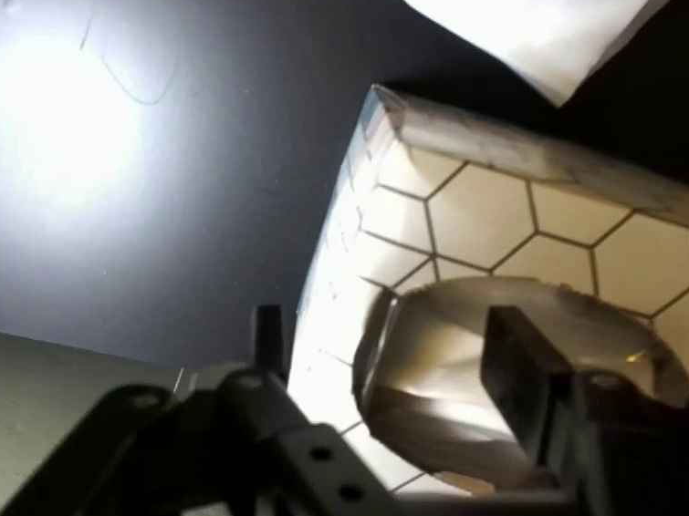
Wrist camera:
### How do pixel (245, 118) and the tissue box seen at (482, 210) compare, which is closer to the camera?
The tissue box seen at (482, 210).

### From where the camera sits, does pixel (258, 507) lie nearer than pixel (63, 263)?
Yes.

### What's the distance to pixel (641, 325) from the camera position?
18.3 cm.

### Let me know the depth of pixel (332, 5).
28.0 cm.

